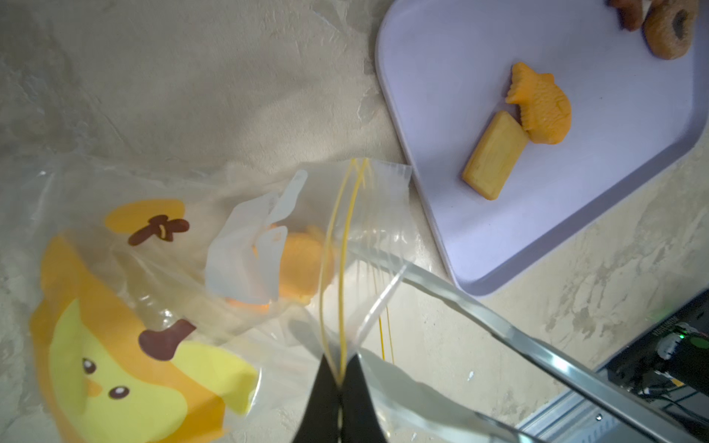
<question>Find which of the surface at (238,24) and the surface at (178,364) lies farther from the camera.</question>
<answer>the surface at (178,364)</answer>
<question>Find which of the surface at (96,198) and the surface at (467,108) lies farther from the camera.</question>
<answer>the surface at (467,108)</answer>
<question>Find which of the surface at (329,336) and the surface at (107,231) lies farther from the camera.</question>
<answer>the surface at (107,231)</answer>
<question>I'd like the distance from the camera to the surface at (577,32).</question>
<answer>7.8in</answer>
